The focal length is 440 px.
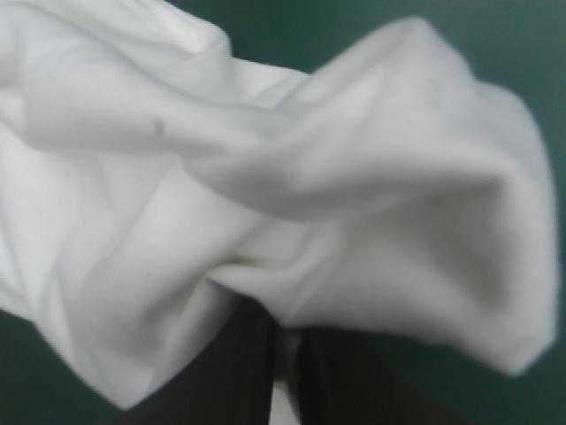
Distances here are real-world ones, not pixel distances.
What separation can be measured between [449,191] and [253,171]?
0.184 ft

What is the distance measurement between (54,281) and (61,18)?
0.307ft

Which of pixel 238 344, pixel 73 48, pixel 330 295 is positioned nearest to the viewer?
pixel 238 344

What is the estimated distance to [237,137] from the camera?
127 millimetres

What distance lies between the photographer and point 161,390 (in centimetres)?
6.8

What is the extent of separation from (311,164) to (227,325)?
53mm

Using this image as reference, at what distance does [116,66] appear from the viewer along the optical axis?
0.141 metres

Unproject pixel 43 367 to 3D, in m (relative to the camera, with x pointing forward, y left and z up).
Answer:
(0.233, 0.126, -0.093)

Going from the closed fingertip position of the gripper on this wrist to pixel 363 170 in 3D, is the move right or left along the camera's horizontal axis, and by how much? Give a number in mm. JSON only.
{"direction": "right", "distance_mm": 22}

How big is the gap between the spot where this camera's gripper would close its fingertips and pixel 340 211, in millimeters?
31

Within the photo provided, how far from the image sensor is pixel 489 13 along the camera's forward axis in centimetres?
12.5

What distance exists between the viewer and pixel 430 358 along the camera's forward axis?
15.4cm

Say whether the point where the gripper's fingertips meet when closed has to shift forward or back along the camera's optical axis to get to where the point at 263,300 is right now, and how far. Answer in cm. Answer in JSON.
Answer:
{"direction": "back", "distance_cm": 2.1}

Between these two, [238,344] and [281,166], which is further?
[281,166]

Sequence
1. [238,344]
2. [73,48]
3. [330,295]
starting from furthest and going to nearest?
[73,48] > [330,295] > [238,344]

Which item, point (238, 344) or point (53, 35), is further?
point (53, 35)

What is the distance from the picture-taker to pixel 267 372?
0.083 meters

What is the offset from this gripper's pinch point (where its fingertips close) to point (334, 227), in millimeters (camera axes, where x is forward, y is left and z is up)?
(7, -14, 22)

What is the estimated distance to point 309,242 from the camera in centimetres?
12.9

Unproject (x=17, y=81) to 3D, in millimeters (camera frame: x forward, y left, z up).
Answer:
(149, 90, 37)

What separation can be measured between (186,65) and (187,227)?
0.183ft

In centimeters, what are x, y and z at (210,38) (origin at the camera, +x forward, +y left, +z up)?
(15.6, 2.5, 5.4)

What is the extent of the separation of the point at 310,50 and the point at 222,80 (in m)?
0.032

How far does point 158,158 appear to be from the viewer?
142mm

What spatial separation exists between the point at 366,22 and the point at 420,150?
0.152ft

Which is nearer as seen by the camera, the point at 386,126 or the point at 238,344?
the point at 238,344

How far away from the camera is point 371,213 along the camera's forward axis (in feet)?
0.420
